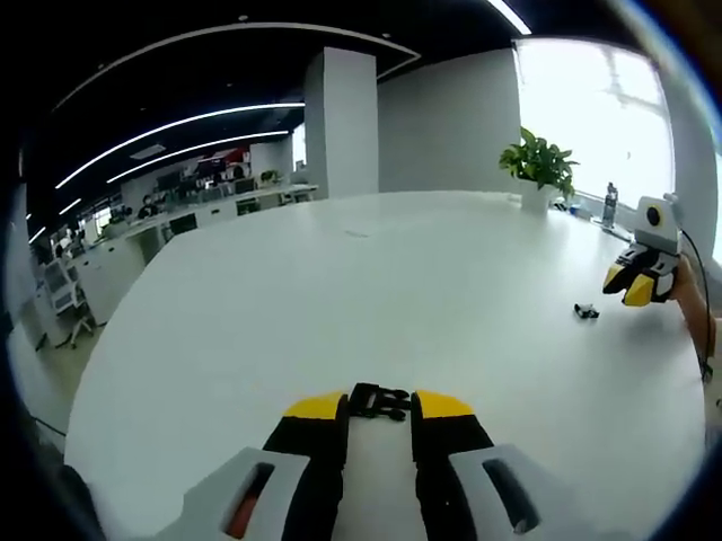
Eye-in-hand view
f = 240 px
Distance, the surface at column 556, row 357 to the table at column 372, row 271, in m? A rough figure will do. about 0.21m
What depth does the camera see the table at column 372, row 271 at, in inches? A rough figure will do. about 11in
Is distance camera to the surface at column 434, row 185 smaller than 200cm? no
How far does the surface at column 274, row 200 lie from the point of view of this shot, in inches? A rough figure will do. about 147in
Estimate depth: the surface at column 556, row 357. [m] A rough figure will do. about 0.13m
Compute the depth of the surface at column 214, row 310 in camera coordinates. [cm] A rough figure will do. about 19cm
